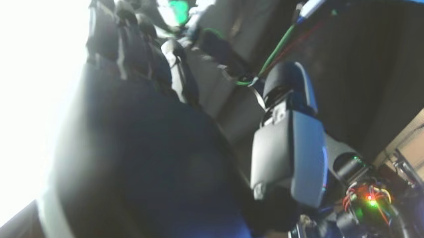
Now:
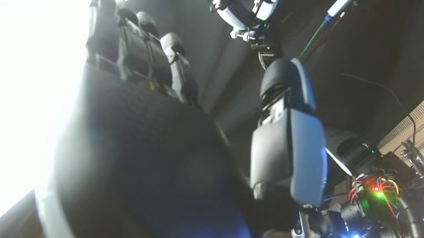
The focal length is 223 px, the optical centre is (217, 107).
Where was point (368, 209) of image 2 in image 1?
[362, 217]
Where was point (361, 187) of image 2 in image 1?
[354, 194]
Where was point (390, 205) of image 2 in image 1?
[382, 212]
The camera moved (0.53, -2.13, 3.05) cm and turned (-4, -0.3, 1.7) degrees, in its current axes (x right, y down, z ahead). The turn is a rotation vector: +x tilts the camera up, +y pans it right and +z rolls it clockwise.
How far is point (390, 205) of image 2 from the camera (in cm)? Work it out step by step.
Same point in image 1: (382, 212)
Lens distortion: too large to triangulate
Depth ≈ 48.8 cm
